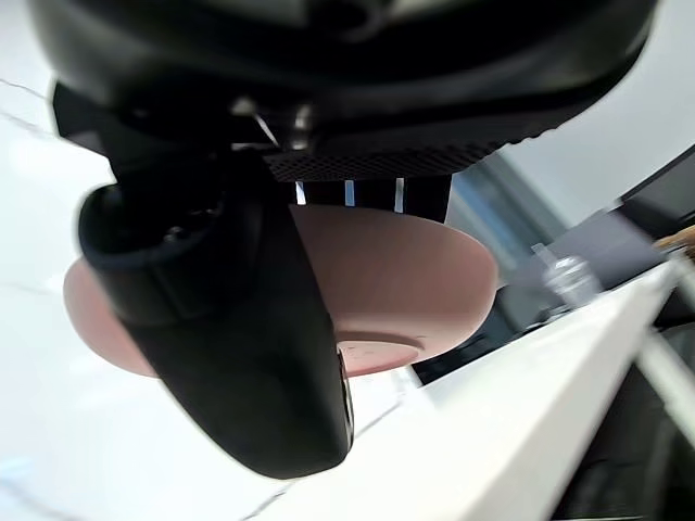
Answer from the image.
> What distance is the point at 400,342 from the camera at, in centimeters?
8.6
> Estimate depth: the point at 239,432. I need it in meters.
0.068
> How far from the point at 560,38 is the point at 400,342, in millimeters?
68
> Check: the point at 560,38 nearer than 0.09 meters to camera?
Yes
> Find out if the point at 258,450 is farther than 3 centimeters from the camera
Yes
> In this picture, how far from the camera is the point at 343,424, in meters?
0.080
